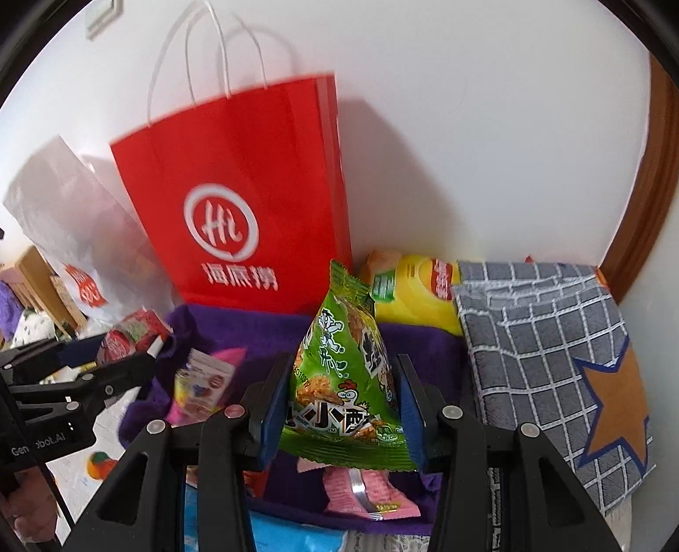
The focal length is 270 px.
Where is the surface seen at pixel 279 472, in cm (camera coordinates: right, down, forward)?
(-5.6, 17.7, 19.4)

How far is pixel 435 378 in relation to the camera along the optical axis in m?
0.235

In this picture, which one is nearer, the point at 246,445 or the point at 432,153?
the point at 246,445

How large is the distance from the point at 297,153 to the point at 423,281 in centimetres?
20.7

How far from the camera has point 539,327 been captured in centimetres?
24.9

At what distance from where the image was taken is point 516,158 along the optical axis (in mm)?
249

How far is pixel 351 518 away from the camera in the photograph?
0.144 metres

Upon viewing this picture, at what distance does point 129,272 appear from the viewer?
278 millimetres

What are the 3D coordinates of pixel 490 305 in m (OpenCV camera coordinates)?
(0.171, 0.031, 0.271)

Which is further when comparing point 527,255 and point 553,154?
point 527,255

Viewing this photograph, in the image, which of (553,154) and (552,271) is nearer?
(553,154)

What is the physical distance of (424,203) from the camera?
31.1 cm

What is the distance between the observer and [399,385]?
99 millimetres

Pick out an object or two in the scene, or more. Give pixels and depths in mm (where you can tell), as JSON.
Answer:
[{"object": "pink packet", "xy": [364, 493], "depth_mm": 145}, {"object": "star", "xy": [617, 406]}, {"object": "green snack packet", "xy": [347, 380], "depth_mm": 92}, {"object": "cloth", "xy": [409, 348]}, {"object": "yellow pack", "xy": [417, 292], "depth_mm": 300}]

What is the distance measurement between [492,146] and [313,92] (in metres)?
0.220

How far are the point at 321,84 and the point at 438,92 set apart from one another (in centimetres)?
14.7

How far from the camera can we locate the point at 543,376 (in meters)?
0.212

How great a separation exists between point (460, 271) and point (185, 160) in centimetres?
31.1
